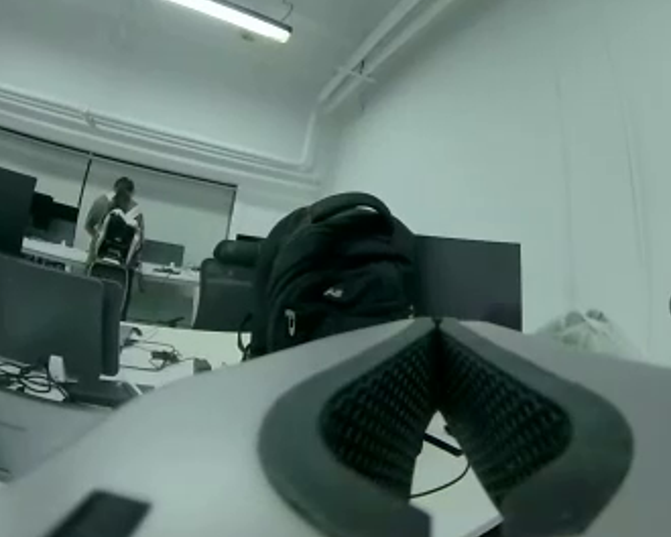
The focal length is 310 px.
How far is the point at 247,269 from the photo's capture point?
2.403m

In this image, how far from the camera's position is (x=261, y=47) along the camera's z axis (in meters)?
2.672

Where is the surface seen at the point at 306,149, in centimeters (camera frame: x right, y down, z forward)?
(-36.2, -125.7, 322.1)

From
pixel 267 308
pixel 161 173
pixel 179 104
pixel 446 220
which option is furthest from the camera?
pixel 161 173

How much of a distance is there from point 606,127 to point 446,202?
1.004 m

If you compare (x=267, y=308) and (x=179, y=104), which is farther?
(x=179, y=104)

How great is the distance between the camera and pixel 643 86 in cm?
61.7

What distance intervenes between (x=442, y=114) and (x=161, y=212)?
3178mm

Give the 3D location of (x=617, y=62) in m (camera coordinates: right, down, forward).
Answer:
(1.107, -0.776, 0.688)

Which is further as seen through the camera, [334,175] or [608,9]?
[334,175]

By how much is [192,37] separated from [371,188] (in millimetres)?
2438

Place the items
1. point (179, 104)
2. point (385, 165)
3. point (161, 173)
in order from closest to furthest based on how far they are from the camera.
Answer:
point (385, 165)
point (179, 104)
point (161, 173)

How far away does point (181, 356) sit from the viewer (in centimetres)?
97.3

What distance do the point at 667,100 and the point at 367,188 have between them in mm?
2284

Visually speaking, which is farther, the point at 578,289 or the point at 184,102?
the point at 184,102

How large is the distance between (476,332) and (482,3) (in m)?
2.313

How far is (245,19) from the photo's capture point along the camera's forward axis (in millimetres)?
1915

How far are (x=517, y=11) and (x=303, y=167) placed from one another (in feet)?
8.563

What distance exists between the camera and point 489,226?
1.410 metres

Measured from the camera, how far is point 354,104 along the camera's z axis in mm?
3084

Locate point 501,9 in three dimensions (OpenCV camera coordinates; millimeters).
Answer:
(940, -1550, 1217)

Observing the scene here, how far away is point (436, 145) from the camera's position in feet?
5.906

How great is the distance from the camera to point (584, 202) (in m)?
0.927
